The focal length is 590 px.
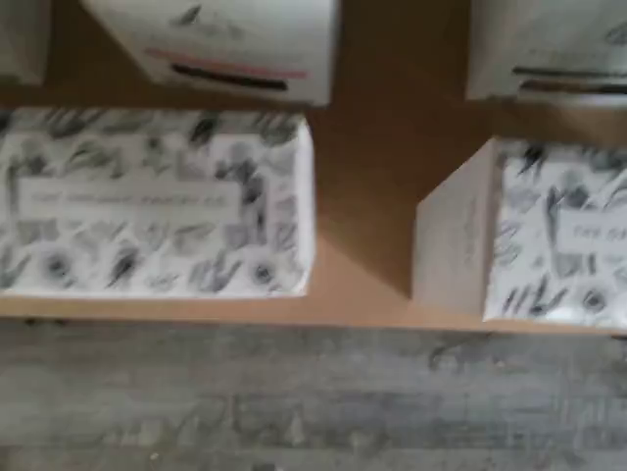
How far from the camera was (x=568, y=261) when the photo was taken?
0.201 metres

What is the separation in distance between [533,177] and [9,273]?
0.601 feet

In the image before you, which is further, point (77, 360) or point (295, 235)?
point (77, 360)

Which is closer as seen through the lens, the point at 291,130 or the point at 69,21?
the point at 291,130

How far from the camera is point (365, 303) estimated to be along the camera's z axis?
15.24 inches

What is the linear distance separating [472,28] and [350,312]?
0.203 meters

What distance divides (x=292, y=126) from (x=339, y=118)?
0.195m

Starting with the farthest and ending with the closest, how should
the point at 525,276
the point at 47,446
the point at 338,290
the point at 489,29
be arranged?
the point at 47,446 > the point at 338,290 > the point at 489,29 > the point at 525,276

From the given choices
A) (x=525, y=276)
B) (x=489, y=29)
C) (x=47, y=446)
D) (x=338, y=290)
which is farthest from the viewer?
(x=47, y=446)

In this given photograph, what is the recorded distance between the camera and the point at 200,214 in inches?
8.01

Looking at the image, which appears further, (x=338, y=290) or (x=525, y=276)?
(x=338, y=290)

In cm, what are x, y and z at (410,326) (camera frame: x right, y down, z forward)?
(5.9, 5.3, 38.9)

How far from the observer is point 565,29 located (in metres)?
0.287

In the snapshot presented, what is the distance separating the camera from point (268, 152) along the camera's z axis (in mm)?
203

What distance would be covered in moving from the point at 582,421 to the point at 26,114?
0.424 metres

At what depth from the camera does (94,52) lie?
406mm

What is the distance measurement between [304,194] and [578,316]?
0.339 ft

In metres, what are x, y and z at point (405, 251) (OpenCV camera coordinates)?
(0.055, 0.004, 0.390)

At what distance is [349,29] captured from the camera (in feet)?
1.327

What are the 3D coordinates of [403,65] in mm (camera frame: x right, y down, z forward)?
(55, -122, 401)

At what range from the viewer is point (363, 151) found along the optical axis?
394 mm

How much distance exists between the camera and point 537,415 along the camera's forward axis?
45.0cm

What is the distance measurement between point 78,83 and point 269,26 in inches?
7.30
